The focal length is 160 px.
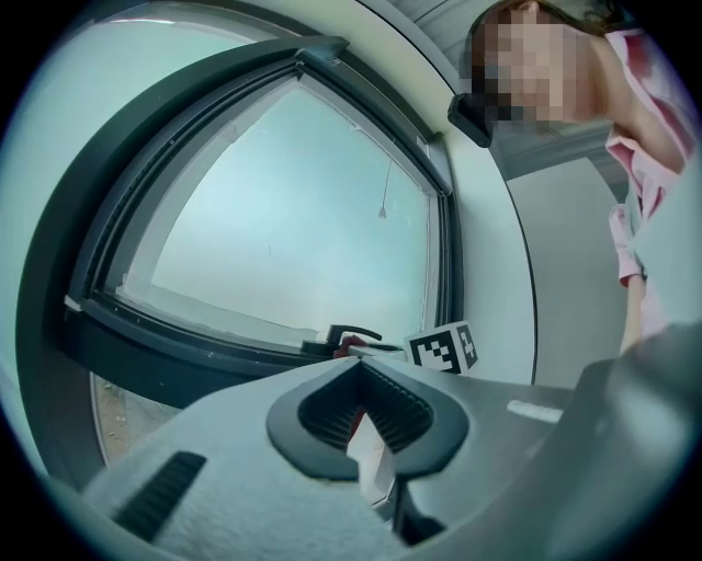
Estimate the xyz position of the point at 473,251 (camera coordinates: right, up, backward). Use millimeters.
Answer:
(476, 106, -581)

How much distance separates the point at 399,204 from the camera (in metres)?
0.57

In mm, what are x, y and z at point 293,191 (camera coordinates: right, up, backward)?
(-133, 190, -327)

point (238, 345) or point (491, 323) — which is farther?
point (491, 323)

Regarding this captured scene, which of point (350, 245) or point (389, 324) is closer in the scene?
point (350, 245)

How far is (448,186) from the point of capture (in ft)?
2.20

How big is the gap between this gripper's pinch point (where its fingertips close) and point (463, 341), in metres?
0.14

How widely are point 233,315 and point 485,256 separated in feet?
2.55

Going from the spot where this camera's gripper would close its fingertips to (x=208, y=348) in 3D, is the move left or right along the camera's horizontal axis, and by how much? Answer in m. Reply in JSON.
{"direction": "left", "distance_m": 0.192}

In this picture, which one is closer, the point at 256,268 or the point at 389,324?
the point at 256,268

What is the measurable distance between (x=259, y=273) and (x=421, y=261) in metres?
0.55

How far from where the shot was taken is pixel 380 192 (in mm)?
507

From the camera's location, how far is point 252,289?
0.857 ft

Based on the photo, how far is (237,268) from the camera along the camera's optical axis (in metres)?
0.25

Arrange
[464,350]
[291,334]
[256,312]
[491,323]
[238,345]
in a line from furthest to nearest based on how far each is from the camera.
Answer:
1. [491,323]
2. [291,334]
3. [256,312]
4. [238,345]
5. [464,350]

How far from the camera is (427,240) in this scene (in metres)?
0.66

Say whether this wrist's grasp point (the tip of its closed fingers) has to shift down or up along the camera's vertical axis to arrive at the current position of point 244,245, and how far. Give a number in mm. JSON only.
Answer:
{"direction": "up", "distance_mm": 110}

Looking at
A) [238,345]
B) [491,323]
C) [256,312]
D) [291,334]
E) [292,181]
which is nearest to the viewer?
[238,345]

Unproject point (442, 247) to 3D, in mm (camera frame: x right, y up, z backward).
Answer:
(353, 124, -617)

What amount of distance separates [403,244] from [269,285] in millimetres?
432

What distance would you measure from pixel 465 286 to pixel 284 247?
2.057ft

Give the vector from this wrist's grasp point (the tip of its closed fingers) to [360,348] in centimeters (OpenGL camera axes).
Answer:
(0.2, -6.5, -15.3)

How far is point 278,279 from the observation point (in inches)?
11.42

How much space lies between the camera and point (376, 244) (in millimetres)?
462

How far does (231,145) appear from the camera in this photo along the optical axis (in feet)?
0.80

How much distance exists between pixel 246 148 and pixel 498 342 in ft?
2.83

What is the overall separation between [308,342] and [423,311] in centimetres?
45.0
